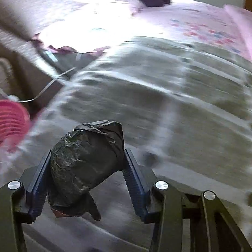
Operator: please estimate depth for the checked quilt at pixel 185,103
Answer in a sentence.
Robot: The camera is separated from the checked quilt at pixel 185,103 by 20.2 cm.
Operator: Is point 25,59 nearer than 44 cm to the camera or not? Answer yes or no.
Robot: No.
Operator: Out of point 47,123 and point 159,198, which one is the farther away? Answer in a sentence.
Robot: In terms of distance to the camera, between point 47,123 and point 159,198 the larger belongs to point 47,123.
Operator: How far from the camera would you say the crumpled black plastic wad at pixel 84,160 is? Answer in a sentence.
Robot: Looking through the camera, the crumpled black plastic wad at pixel 84,160 is about 8.9 cm away.
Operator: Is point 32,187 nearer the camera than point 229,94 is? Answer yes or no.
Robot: Yes.
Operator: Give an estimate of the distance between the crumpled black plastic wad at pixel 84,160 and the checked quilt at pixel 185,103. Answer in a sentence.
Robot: The straight-line distance between the crumpled black plastic wad at pixel 84,160 and the checked quilt at pixel 185,103 is 15.6 cm.
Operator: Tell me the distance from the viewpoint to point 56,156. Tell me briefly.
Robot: The distance from the camera to point 56,156 is 9.0 cm.
